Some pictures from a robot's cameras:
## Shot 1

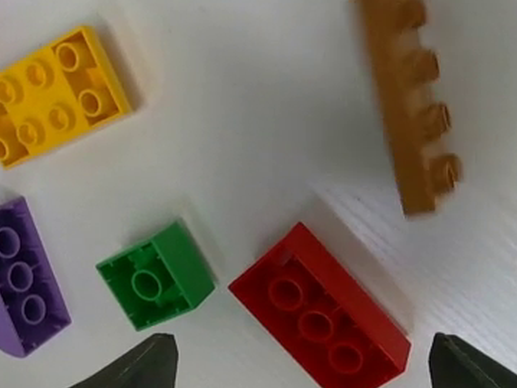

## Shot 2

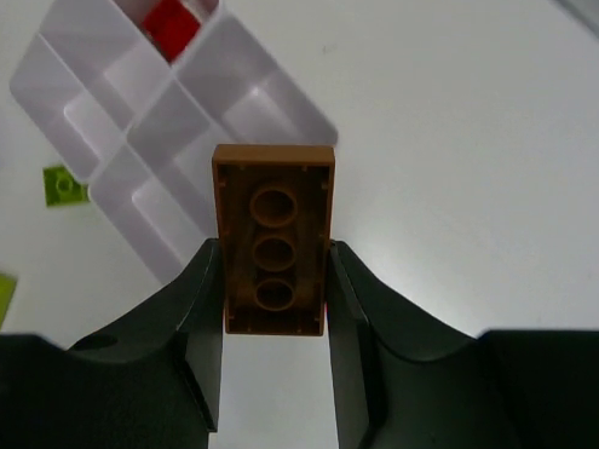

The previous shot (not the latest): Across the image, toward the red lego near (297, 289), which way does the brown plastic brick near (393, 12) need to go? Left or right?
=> left
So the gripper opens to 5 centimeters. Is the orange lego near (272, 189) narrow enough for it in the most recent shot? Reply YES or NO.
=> YES
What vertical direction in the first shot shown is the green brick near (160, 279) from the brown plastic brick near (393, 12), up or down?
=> down
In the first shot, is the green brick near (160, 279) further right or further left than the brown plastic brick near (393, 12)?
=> left
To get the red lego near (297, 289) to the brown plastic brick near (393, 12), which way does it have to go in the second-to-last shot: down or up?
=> up
